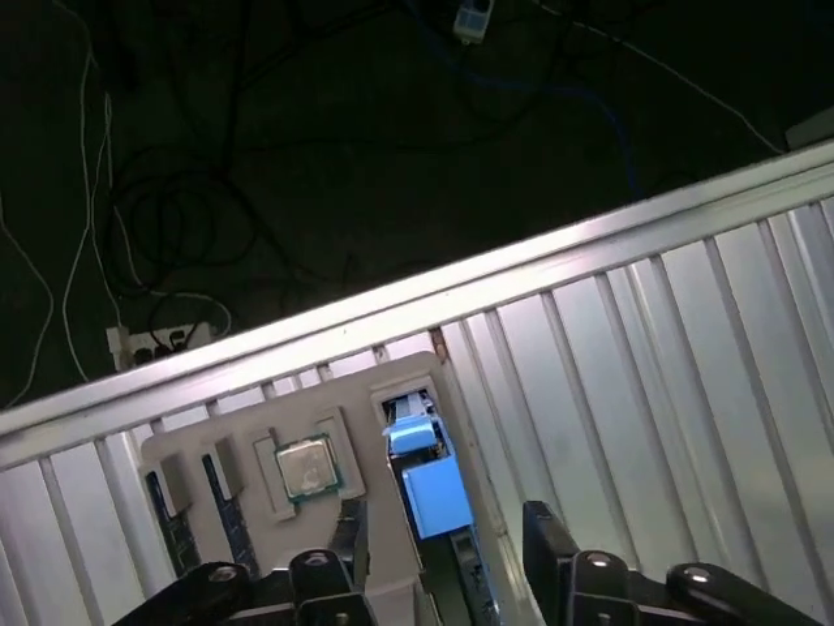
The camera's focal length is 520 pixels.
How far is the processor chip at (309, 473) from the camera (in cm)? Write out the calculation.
Physical size ≈ 3.5 cm
Edges: (299, 440), (315, 493)
Size in the image = √((315 - 299)² + (493 - 440)²) = 55 px
Distance from the camera = focal length × physical size / size in the image = 520 × 3.5 / 55 = 33.1 cm
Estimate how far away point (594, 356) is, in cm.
35.2
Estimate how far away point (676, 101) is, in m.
1.201
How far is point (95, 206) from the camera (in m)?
1.185
